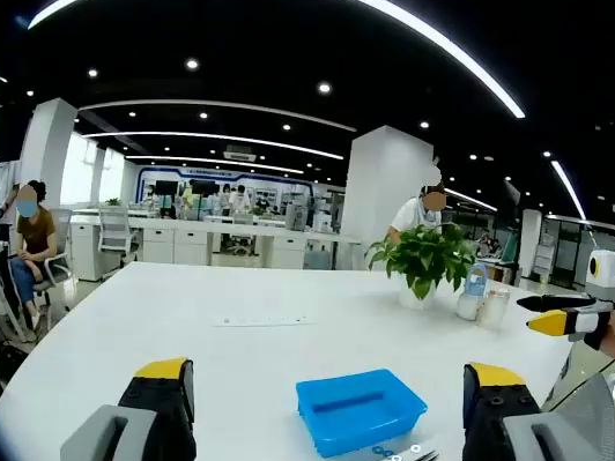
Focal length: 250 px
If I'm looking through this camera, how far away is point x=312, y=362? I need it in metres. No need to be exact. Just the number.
0.43
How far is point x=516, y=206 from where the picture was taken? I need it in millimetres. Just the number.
1515
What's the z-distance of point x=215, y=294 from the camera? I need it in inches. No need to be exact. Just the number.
27
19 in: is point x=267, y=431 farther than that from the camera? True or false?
False
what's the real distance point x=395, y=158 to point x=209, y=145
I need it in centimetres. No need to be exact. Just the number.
395
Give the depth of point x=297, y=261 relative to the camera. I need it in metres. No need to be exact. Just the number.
2.81
